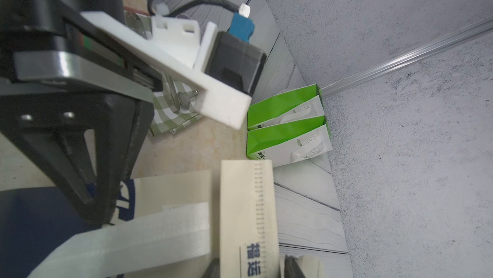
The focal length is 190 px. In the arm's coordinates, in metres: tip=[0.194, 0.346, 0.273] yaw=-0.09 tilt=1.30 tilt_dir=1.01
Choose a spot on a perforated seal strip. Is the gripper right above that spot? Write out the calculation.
Perforated seal strip: at (259, 200)
Going straight down, the gripper lands at: (256, 261)
Gap right in the image: about -0.015 m
Gap up in the image: about 0.024 m
Image right, in the arm's axes = (cos(yaw), sin(yaw)) = (cos(-0.09), sin(-0.09)) = (0.996, -0.090)
Image up, in the arm's axes = (-sin(yaw), cos(yaw)) = (0.090, 0.996)
Move = gap right * image right + gap up * image up = -0.015 * (0.996, -0.090) + 0.024 * (0.090, 0.996) = (-0.013, 0.025) m
Goal = tip + move = (0.194, 0.346) + (-0.013, 0.025) = (0.181, 0.371) m
Length of the move = sqrt((-0.013)^2 + 0.025^2) = 0.028 m
Lined up (within 0.02 m)? 0.028 >= 0.02, so no
